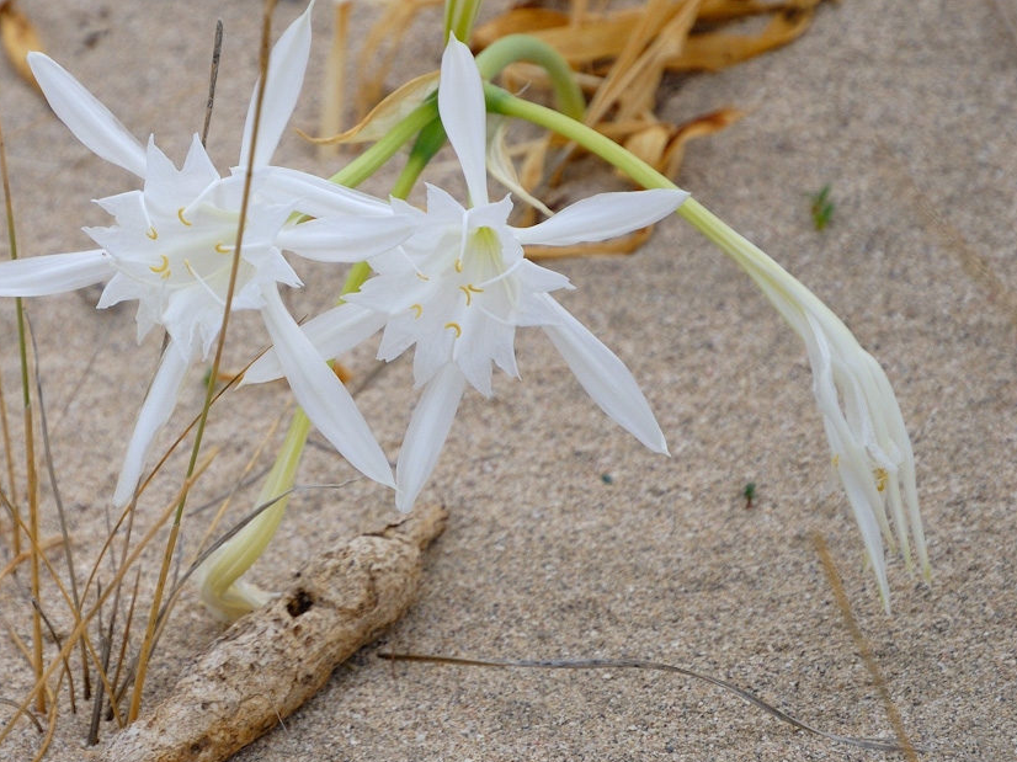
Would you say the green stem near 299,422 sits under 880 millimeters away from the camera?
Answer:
yes
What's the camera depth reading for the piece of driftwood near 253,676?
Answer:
388 millimeters
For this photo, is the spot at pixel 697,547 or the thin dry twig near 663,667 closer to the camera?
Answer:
the thin dry twig near 663,667
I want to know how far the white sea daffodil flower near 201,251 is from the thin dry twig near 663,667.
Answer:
147 millimeters
